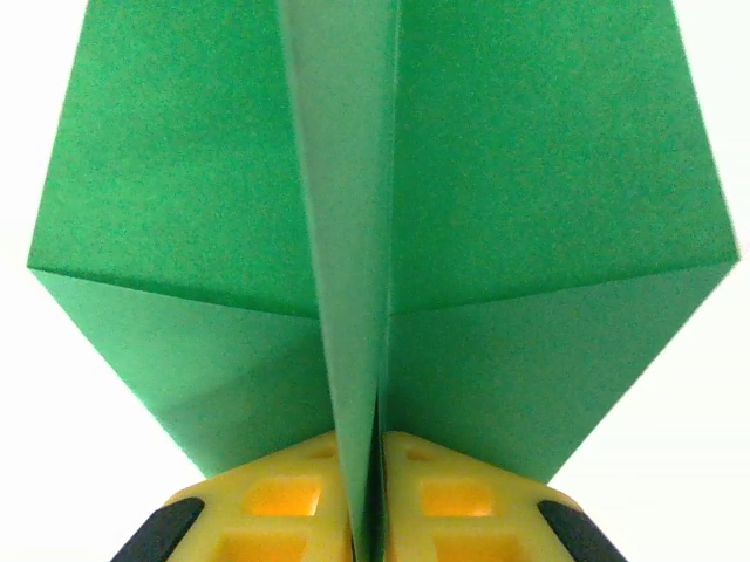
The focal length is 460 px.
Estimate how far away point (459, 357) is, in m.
0.07
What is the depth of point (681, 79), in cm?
5.6
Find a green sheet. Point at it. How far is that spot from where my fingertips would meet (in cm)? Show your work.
Where the fingertips would meet: at (371, 453), depth ≈ 9.4 cm
Green sheet: at (436, 221), depth ≈ 7.0 cm
Ahead = object depth - fingertip depth = 7.0 - 9.4 = -2.4 cm
Right of the fingertips ≈ 1.0 cm
Down from the fingertips ≈ -4.4 cm
Total distance = sqrt(ahead^2 + right^2 + down^2) = sqrt((-2.4)^2 + 1.0^2 + (-4.4)^2) = 5.1 cm
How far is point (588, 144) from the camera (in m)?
0.06
